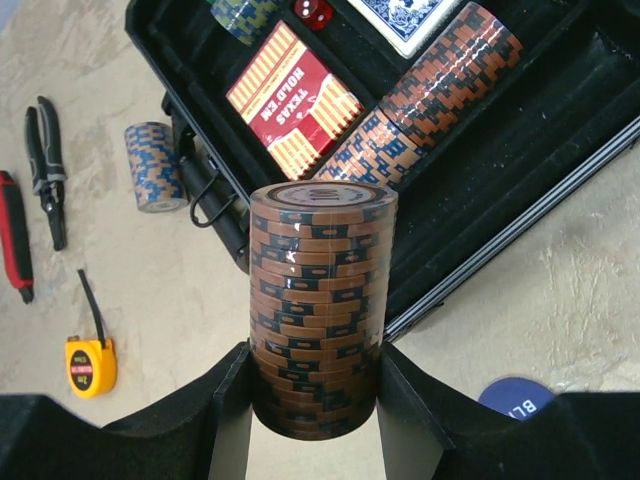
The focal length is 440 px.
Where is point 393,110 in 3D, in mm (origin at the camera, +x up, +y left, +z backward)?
(68, -38, -227)

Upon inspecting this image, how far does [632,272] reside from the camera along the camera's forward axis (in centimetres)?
21.2

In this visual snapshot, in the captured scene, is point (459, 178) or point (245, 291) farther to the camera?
point (245, 291)

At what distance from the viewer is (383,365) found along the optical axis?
12.3 cm

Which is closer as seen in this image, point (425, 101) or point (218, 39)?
point (425, 101)

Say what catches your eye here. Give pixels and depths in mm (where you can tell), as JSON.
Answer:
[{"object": "red deck", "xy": [297, 100], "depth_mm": 282}, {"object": "red die", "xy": [313, 12]}]

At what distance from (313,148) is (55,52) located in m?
0.396

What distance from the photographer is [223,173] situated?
284 mm

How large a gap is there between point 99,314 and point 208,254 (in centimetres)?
16.6

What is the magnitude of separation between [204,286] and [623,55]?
31.6cm

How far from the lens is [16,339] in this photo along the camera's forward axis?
1.747 ft

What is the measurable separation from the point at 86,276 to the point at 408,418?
0.448 meters

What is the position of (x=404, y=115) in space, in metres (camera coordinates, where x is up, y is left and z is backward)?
(0.064, -0.043, -0.224)

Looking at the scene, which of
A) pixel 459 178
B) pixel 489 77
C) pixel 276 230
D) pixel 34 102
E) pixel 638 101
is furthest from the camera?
pixel 34 102

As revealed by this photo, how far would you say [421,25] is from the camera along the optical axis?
24.2 centimetres

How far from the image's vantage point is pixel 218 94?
320 mm

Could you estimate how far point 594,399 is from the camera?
1.49 inches

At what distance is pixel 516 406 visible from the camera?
9.28 inches
